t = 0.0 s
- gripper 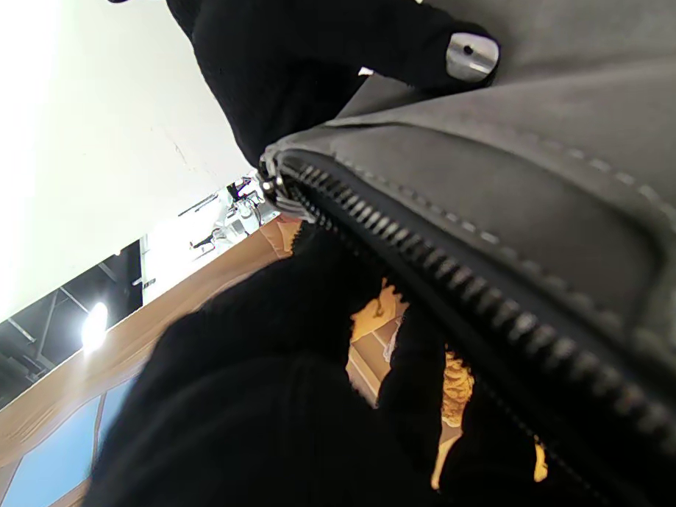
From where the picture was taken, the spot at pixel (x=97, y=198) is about 47 in away.
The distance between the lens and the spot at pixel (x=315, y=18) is 4 in.
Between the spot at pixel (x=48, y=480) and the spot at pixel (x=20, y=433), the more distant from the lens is the spot at pixel (x=20, y=433).
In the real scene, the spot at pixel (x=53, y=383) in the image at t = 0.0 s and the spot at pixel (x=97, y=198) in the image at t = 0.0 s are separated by 21 in, point to point.
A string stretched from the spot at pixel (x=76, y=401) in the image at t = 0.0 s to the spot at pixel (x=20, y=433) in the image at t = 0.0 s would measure 7 in.
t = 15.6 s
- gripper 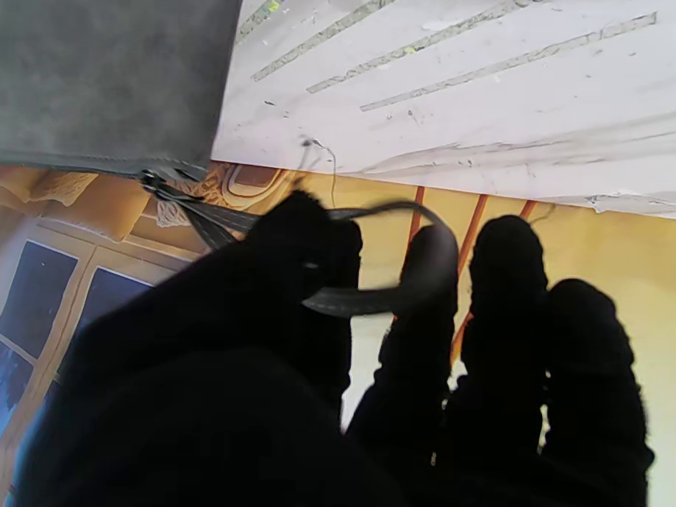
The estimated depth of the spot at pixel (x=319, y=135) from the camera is 21 in.
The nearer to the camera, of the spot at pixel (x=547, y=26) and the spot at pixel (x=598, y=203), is the spot at pixel (x=547, y=26).
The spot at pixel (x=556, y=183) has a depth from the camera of 18 in.
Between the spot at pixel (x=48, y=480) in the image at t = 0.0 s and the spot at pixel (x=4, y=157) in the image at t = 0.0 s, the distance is 29 in.
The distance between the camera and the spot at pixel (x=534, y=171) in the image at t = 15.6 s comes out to 17 in.
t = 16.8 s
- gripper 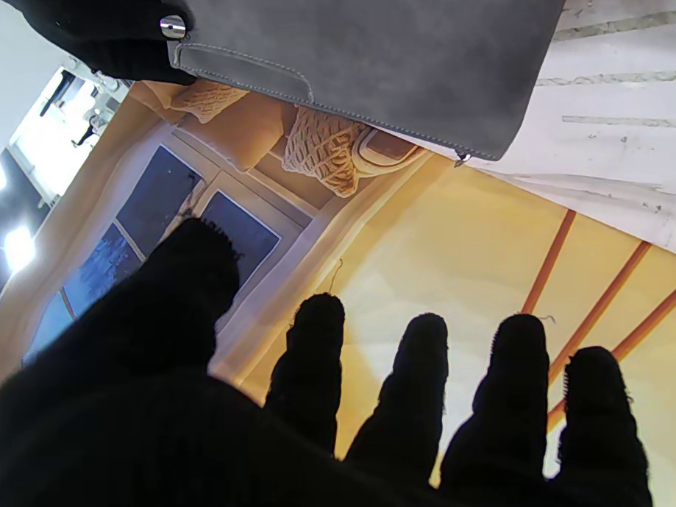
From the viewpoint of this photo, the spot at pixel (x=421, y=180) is 25 in away.
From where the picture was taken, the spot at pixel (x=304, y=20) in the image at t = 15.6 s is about 12 in away.
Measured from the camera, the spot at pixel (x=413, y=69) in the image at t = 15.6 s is 13 in away.
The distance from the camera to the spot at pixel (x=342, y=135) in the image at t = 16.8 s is 30 in.
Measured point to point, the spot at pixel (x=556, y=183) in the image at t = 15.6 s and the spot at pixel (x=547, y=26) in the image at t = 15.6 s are 10 in apart.
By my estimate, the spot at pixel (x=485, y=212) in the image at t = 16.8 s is 22 in from the camera.
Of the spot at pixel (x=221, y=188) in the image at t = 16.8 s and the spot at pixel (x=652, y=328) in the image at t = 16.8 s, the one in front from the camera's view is the spot at pixel (x=652, y=328) in the image at t = 16.8 s.
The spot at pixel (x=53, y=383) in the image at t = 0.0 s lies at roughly 47 in from the camera.
